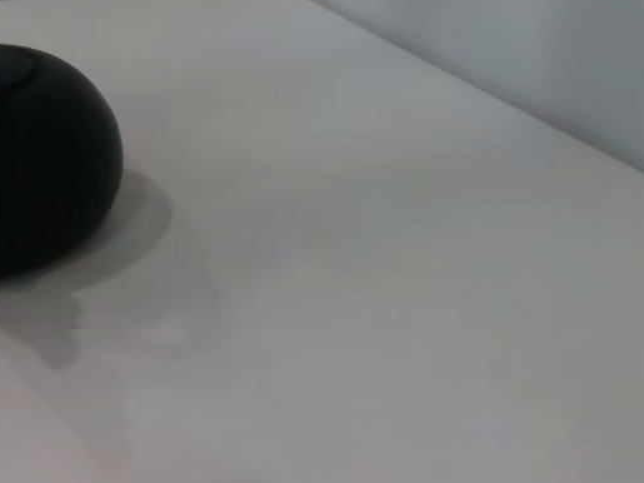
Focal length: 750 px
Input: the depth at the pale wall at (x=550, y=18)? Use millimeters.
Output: 433 mm
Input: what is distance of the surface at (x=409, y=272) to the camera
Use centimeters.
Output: 34 cm
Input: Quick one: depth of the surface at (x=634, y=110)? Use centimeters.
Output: 41 cm
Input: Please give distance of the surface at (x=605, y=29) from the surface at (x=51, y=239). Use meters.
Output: 0.30 m
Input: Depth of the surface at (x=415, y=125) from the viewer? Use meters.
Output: 0.46 m
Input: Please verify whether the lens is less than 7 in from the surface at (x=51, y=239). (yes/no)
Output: No
